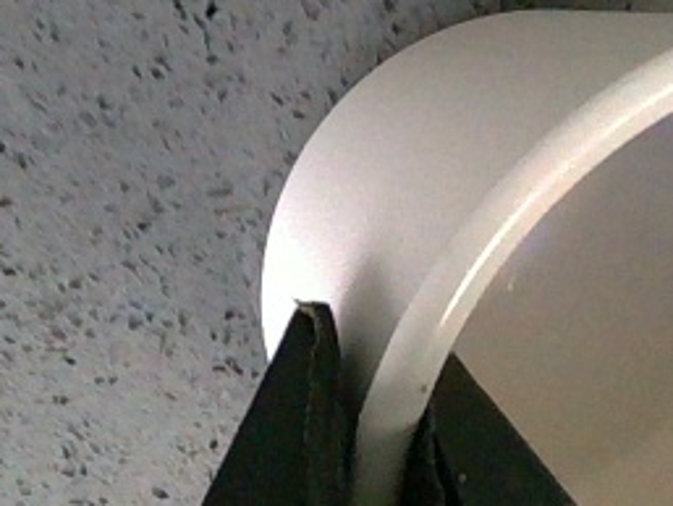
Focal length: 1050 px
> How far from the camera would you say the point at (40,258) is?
about 16 cm
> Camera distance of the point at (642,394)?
about 18 cm
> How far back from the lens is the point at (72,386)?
about 17 cm
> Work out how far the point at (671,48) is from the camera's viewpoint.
about 8 cm
